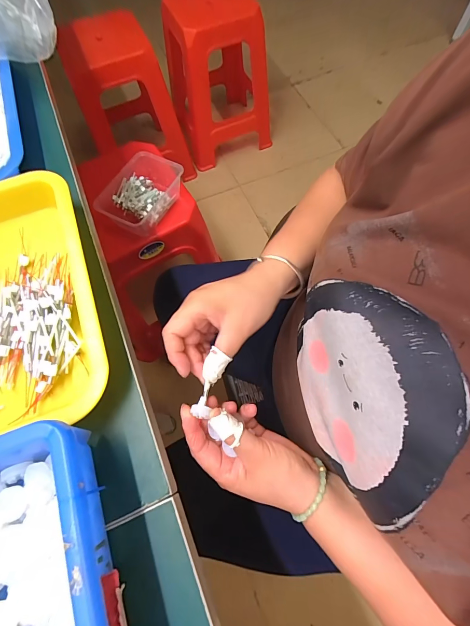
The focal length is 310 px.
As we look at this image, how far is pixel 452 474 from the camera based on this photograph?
181 millimetres

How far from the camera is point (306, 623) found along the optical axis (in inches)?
29.30

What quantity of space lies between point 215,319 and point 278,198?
1077 millimetres

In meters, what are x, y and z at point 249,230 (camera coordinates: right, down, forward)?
(0.055, -0.315, 1.170)

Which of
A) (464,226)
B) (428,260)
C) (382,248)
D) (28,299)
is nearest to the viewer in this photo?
(464,226)

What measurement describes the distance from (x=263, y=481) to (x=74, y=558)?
0.511ft

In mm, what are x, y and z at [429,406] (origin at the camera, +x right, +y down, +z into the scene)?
(127, 61, 199)

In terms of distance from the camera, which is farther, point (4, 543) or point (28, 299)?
point (28, 299)

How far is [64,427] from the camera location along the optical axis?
0.650ft

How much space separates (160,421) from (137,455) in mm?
714

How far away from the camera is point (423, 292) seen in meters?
0.213

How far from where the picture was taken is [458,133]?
0.656 ft

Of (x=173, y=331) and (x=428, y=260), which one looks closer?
(x=428, y=260)

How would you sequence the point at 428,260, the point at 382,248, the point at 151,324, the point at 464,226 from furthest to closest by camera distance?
the point at 151,324 → the point at 382,248 → the point at 428,260 → the point at 464,226

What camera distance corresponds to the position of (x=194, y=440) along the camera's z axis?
0.283m

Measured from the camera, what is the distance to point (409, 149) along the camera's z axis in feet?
0.726

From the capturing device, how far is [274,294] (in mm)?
304

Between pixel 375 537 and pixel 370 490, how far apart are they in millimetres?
60

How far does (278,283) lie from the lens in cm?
30.5

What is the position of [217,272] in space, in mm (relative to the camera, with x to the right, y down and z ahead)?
(-34, -79, 592)

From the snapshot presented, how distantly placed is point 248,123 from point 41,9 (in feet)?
2.959

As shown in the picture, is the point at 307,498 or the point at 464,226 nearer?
the point at 464,226

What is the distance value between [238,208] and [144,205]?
0.658 m
